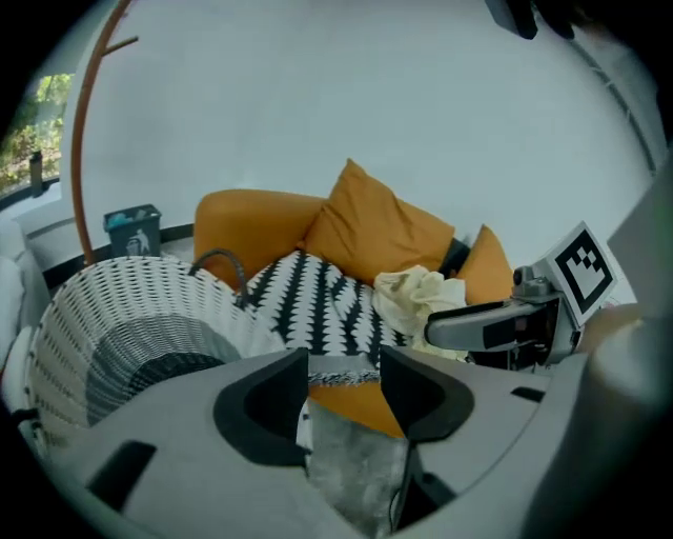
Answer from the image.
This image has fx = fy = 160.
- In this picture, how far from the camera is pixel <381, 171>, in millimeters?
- 662 mm.
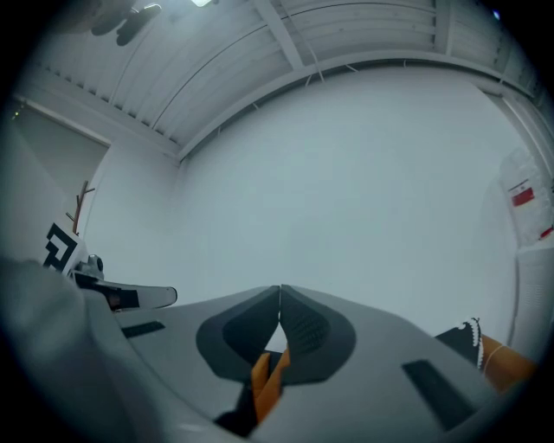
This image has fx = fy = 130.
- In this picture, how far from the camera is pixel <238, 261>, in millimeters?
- 771 mm.
